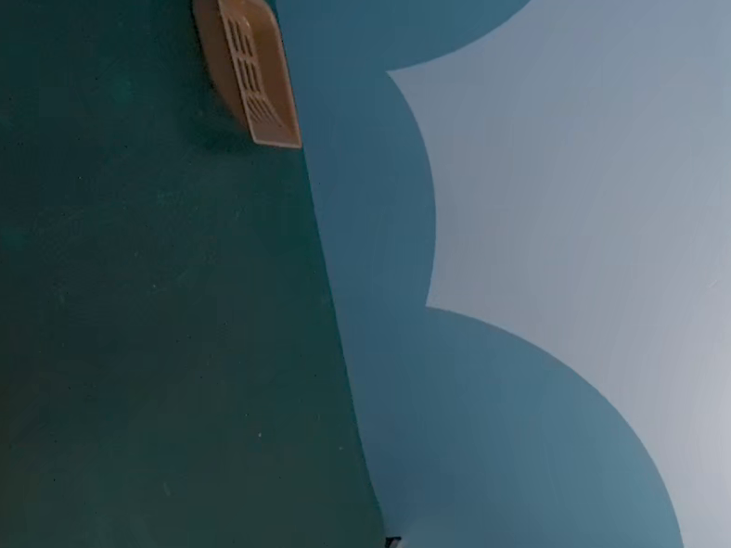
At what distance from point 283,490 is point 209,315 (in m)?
0.140

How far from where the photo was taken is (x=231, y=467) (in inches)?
16.96

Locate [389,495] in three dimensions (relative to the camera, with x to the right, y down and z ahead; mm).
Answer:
(29, 229, 676)

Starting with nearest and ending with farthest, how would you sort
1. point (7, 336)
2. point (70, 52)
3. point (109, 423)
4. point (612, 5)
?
1. point (7, 336)
2. point (109, 423)
3. point (70, 52)
4. point (612, 5)

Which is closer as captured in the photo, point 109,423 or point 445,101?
point 109,423

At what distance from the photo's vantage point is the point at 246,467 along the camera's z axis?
44.7 centimetres

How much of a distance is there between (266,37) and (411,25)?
0.483 ft

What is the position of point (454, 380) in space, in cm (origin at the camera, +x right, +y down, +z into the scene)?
(9.4, 10.6, 63.8)

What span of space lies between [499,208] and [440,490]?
11.38 inches

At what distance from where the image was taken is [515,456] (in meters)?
0.628

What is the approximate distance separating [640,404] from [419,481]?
0.820ft

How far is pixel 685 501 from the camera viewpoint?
574 mm

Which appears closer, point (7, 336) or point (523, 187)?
point (7, 336)

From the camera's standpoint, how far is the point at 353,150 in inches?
25.15

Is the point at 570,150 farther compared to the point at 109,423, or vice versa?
the point at 570,150

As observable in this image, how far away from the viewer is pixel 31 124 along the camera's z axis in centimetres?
33.9

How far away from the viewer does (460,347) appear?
0.631 meters

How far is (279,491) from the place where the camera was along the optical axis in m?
0.480

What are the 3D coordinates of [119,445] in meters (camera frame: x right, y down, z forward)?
(-0.117, 0.084, 0.349)

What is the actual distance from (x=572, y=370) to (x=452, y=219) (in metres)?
0.186

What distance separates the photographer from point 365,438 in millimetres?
675

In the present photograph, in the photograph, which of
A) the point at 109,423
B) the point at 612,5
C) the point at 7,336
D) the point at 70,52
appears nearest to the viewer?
the point at 7,336

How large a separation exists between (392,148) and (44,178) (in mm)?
340
